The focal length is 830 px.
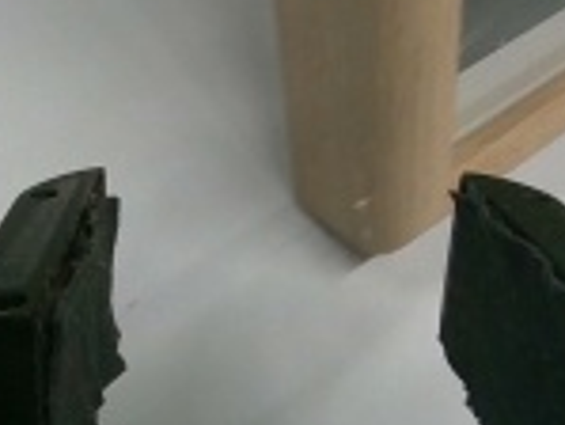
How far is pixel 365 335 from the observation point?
0.540 ft

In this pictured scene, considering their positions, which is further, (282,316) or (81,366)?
(282,316)

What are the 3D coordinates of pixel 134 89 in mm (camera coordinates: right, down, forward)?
(-34, -28, 186)

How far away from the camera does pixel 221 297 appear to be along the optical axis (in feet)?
0.536

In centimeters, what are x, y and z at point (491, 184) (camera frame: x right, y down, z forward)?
(2.4, -0.3, 10.1)

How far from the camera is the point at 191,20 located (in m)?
0.199

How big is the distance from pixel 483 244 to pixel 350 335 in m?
0.072

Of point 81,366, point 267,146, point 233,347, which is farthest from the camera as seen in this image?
point 267,146

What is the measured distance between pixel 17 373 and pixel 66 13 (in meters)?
0.140

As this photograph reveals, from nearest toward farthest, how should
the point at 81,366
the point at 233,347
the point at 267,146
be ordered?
the point at 81,366 → the point at 233,347 → the point at 267,146

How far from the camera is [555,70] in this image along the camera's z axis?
0.643 feet

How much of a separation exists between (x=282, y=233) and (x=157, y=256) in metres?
0.027

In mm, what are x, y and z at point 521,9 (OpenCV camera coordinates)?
(50, -43, 180)

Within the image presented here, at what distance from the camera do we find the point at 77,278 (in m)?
0.084

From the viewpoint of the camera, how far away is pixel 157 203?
0.564 ft

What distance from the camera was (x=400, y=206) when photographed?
158mm

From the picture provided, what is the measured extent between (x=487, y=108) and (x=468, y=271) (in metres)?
0.095

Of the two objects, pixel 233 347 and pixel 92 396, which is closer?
pixel 92 396

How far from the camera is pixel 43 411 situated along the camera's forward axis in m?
0.074

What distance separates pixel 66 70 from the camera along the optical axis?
7.31 inches

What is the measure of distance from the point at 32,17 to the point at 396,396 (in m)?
0.120

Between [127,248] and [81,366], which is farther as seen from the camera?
[127,248]

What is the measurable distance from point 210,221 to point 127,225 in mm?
17
